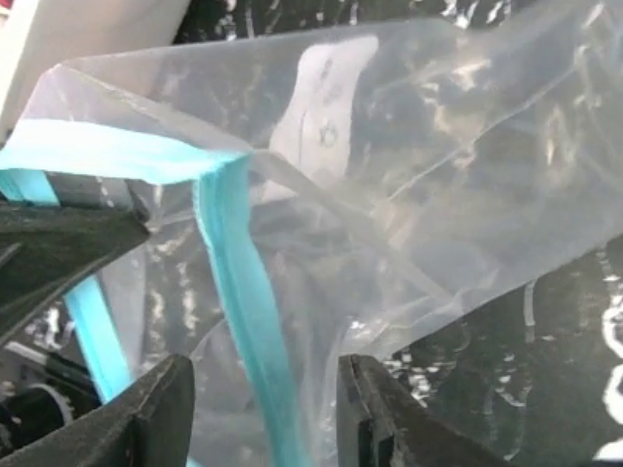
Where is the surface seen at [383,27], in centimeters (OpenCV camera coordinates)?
(4.0, -11.5, 39.0)

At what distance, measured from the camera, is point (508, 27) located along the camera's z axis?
14.20 inches

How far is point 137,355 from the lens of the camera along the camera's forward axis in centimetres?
22.3

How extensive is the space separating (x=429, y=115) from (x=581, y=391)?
0.171 metres

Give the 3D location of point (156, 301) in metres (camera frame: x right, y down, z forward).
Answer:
(-0.050, 0.022, 0.215)

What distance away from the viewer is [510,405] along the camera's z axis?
1.272 ft

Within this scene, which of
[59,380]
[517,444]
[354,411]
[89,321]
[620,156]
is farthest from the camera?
[59,380]

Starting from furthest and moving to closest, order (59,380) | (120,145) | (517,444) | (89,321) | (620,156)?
(59,380) → (517,444) → (620,156) → (89,321) → (120,145)

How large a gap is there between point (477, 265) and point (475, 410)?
0.094 m

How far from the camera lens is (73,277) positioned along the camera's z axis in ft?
0.668

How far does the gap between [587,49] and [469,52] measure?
0.192ft

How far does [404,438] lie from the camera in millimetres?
97

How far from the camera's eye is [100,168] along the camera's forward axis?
175 mm

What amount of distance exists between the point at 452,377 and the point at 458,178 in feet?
0.409

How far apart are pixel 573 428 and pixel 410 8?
9.91 inches

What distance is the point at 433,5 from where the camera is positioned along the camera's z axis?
0.382 meters

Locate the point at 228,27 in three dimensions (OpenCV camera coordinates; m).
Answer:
(-0.055, -0.136, 0.458)

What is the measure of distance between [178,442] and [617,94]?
286 millimetres

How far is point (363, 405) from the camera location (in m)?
0.119

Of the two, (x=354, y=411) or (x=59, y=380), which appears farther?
(x=59, y=380)

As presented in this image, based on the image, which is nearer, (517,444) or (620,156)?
(620,156)

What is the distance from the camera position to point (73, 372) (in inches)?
23.84
